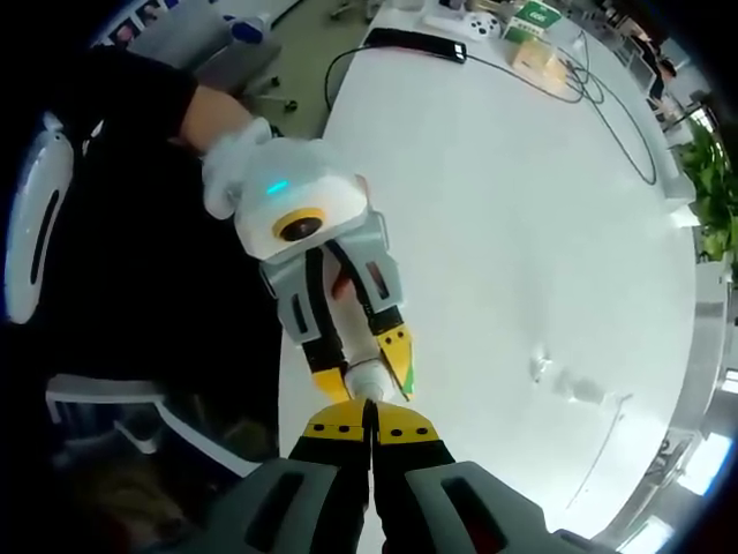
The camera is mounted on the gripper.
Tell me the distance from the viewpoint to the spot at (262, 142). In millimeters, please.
101 millimeters.
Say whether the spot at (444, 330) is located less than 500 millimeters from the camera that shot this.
Yes.
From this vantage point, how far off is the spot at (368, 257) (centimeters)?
15.6 centimeters.
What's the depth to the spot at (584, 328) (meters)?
0.243 meters.
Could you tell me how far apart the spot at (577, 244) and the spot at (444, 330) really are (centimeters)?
22.4 centimeters.
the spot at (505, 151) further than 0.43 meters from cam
No.
